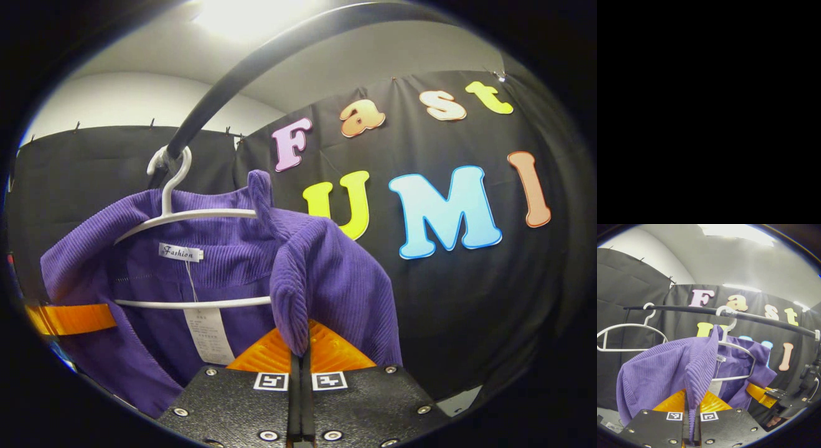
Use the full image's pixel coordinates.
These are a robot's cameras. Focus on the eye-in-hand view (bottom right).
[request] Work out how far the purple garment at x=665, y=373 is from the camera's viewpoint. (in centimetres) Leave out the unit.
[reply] 15.3
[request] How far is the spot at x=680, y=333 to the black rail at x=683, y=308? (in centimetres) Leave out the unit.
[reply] 78.4
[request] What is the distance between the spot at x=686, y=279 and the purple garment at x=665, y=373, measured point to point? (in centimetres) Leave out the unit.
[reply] 268.8
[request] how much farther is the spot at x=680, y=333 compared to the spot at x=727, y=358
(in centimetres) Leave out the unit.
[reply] 76.1
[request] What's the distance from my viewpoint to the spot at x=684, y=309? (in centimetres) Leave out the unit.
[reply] 26.6
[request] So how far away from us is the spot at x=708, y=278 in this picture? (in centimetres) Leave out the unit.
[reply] 256.7
